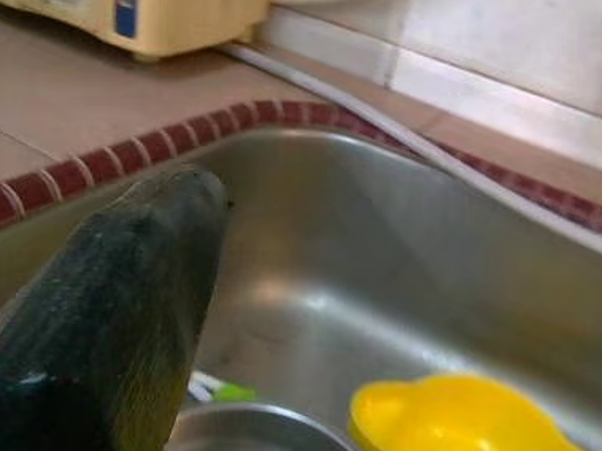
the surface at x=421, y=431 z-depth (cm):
37.3
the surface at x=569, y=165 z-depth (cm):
42.7
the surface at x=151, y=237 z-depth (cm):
7.6
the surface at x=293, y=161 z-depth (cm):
43.2
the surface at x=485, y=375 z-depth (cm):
42.7
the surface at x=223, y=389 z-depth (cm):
41.4
